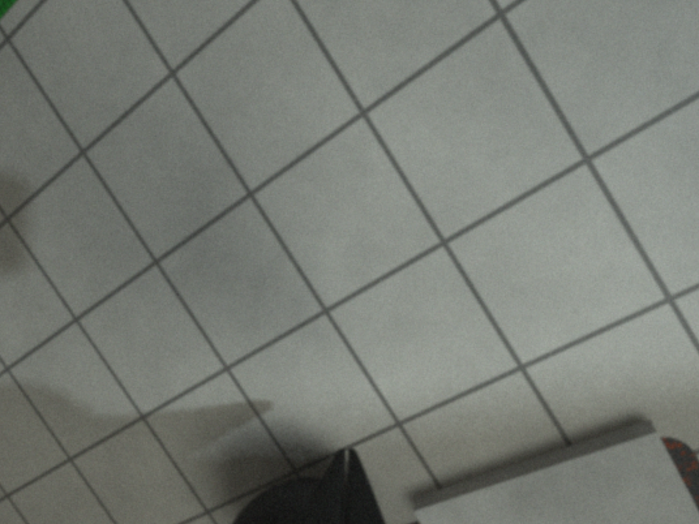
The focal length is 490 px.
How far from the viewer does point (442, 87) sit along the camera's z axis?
16.7cm

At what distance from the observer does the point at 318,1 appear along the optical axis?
17.2 cm

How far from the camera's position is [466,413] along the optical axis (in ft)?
0.63

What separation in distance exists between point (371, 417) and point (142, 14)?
184mm

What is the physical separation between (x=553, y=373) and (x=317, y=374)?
94 mm

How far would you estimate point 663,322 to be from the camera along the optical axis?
0.541ft

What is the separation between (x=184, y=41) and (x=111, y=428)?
184 mm

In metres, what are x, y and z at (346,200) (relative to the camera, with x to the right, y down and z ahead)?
(-0.001, -0.024, 0.186)

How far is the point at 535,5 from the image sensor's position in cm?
15.3

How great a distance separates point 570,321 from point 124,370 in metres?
0.20

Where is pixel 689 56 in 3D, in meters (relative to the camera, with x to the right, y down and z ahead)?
(0.105, -0.063, 0.145)

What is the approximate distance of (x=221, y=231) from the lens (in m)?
0.20

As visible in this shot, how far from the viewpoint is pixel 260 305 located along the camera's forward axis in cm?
20.8

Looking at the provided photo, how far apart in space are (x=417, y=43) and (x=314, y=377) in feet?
0.45

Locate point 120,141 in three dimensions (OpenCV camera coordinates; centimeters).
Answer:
(-9.5, -5.0, 20.8)

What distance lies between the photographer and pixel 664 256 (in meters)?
0.16

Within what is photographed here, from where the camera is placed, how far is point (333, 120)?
18.1cm
